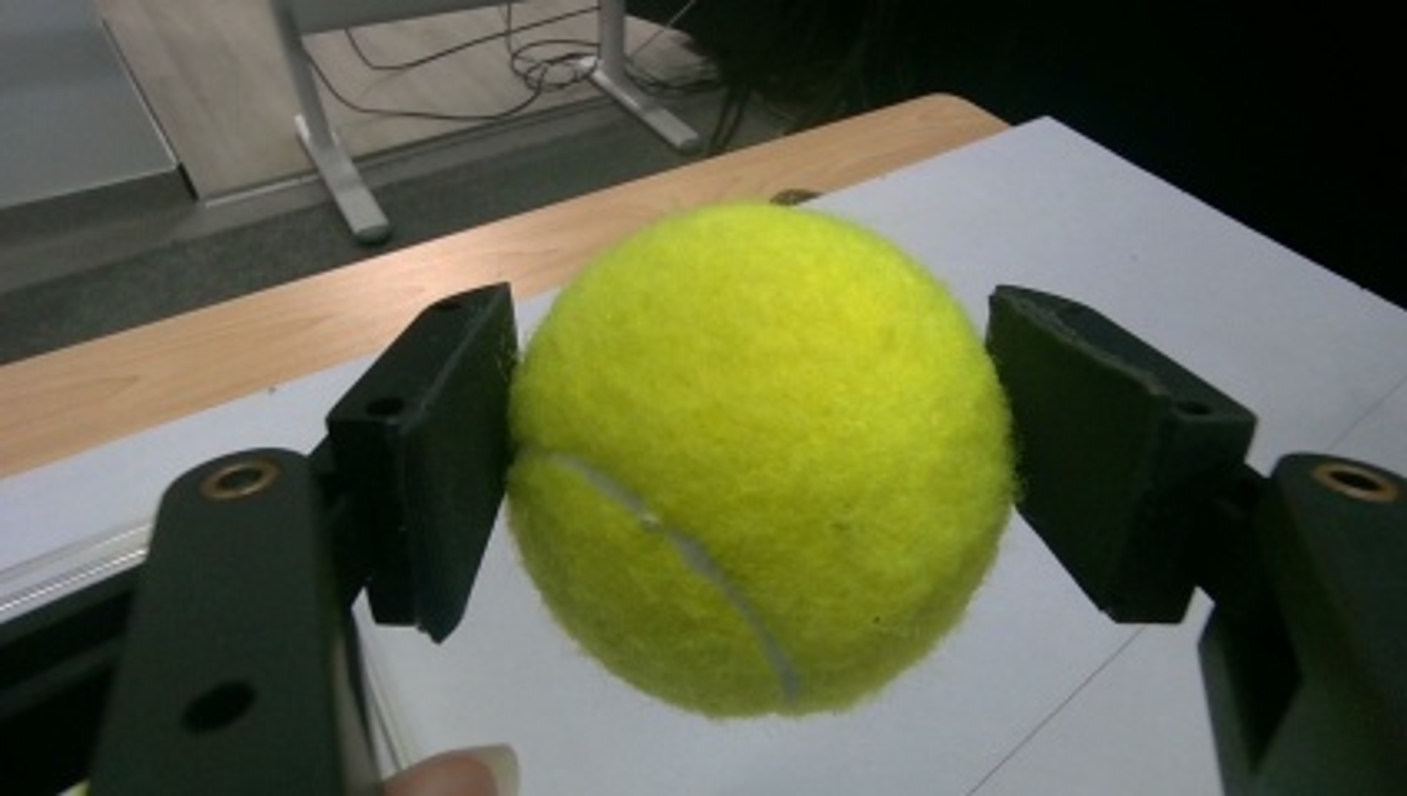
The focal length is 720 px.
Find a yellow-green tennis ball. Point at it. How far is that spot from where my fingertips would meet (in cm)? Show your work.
Where the fingertips would meet: pixel (735, 366), depth ≈ 10.8 cm
Yellow-green tennis ball: pixel (758, 475), depth ≈ 8.1 cm
Ahead = object depth - fingertip depth = 8.1 - 10.8 = -2.7 cm
Right of the fingertips ≈ 0.1 cm
Down from the fingertips ≈ 1.3 cm
Straight-line distance = sqrt(ahead^2 + right^2 + down^2) = sqrt((-2.7)^2 + 0.1^2 + 1.3^2) = 3.0 cm
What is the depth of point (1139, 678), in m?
0.27
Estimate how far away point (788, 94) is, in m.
1.99
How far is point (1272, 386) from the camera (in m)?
0.40
